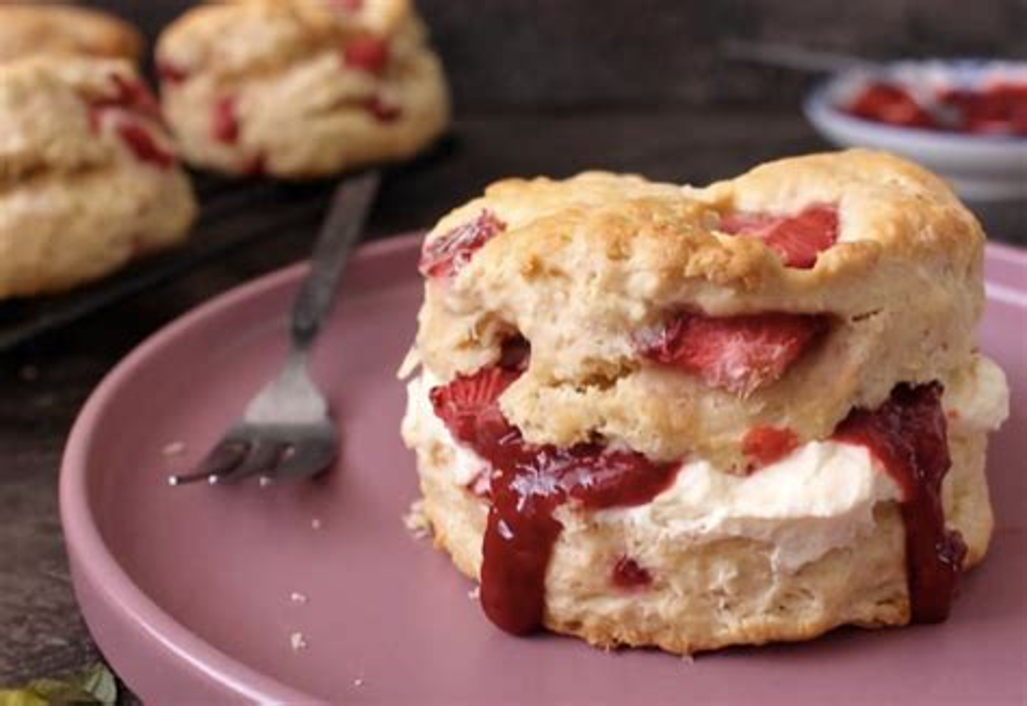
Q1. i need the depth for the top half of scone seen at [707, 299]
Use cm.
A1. Roughly 29.5 centimetres from the viewpoint.

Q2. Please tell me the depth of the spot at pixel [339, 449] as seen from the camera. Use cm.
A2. Roughly 36.2 centimetres.

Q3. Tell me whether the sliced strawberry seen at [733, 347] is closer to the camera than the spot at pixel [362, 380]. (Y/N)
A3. Y

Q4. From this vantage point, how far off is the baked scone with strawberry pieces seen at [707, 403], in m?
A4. Somewhere near 0.299 metres.

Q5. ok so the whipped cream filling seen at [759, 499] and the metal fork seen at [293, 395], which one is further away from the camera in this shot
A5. The farther one is the metal fork.

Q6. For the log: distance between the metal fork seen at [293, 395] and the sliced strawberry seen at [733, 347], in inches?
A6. About 3.9 inches.

